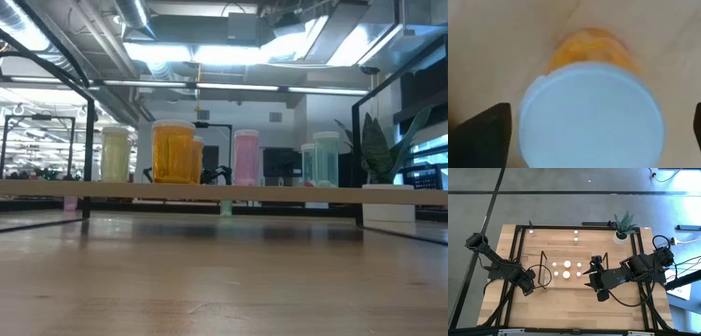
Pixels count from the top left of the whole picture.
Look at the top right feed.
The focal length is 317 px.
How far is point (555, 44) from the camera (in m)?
0.156
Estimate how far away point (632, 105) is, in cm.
8.8
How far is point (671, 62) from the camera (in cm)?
15.5
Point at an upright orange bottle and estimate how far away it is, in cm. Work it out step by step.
Pixel: (591, 114)
Opposite edges: (521, 152), (646, 86)
Size in pixels = sqrt((646 - 521)^2 + (152 - 86)^2) = 141 px
Actual size: about 4.1 cm
Depth = focal length * actual size / size in pixels = 317 * 4.1 / 141 = 9.2 cm
